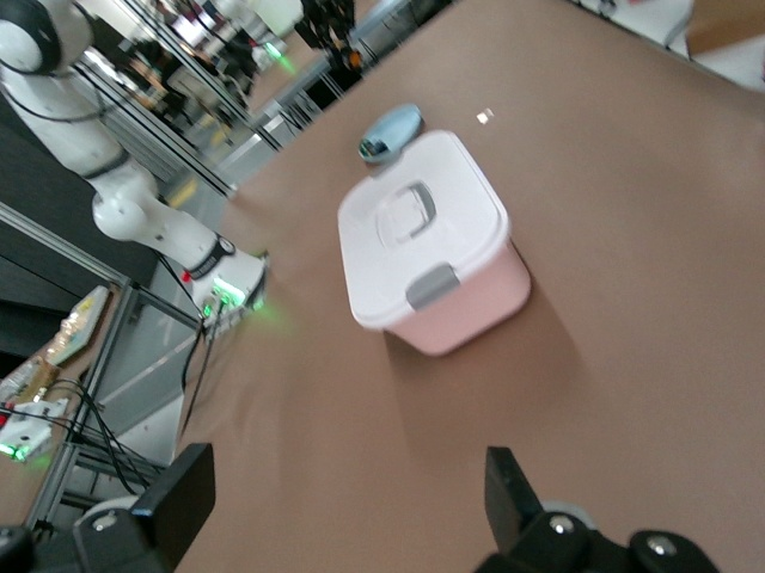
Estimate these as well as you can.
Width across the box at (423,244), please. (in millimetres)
229 millimetres wide.
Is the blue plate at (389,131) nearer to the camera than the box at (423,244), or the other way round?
That would be the box.
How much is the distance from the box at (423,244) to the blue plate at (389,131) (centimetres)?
approx 68.2 centimetres
